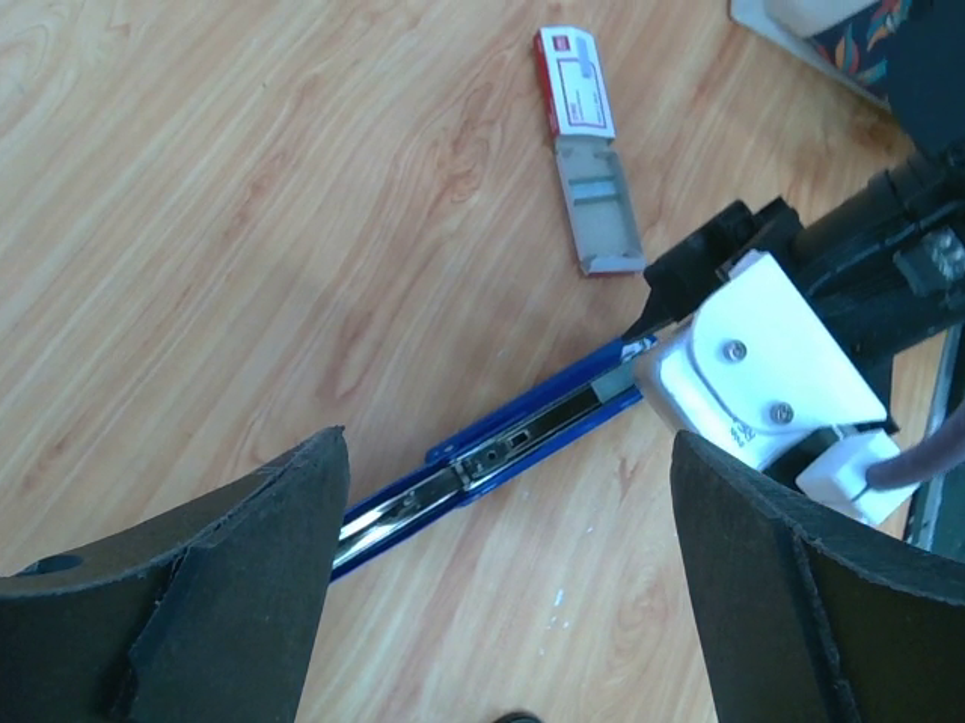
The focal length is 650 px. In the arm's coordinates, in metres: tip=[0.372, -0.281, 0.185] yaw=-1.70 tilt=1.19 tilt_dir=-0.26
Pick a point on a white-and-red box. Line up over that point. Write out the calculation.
White-and-red box: at (570, 71)
Where the gripper would land: (395, 494)
Gap right in the image ~ 0.087 m
Gap up in the image ~ 0.249 m
Image right, in the arm's axes = (cos(yaw), sin(yaw)) = (cos(-1.70), sin(-1.70)) = (-0.129, -0.992)
Image up, in the arm's axes = (-sin(yaw), cos(yaw)) = (0.992, -0.129)
Move = gap right * image right + gap up * image up = 0.087 * (-0.129, -0.992) + 0.249 * (0.992, -0.129) = (0.236, -0.118) m
Goal = tip + move = (0.372, -0.281) + (0.236, -0.118) = (0.608, -0.399) m
Distance to move = sqrt(0.236**2 + (-0.118)**2) = 0.264 m
Lined up before the move (within 0.02 m)? 0.264 >= 0.02, so no
